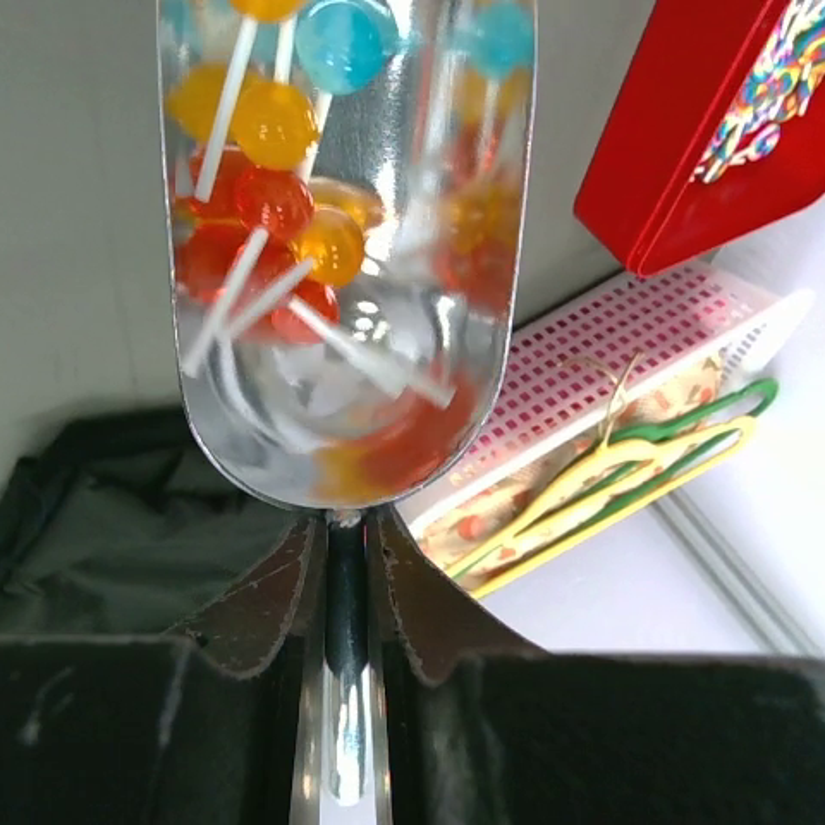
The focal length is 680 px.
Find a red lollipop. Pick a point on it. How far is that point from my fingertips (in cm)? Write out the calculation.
Where the fingertips would meet: at (350, 509), depth ~ 14.9 cm
Red lollipop: at (274, 201), depth ~ 10.7 cm
Ahead = object depth - fingertip depth = 10.7 - 14.9 = -4.2 cm
Right of the fingertips ~ -1.1 cm
Down from the fingertips ~ -5.5 cm
Distance = sqrt(ahead**2 + right**2 + down**2) = sqrt((-4.2)**2 + (-1.1)**2 + (-5.5)**2) = 7.0 cm
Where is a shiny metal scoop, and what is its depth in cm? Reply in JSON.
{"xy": [301, 428], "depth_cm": 11.9}
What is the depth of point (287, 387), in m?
0.118
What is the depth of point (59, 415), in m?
0.332
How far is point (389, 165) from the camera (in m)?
0.109
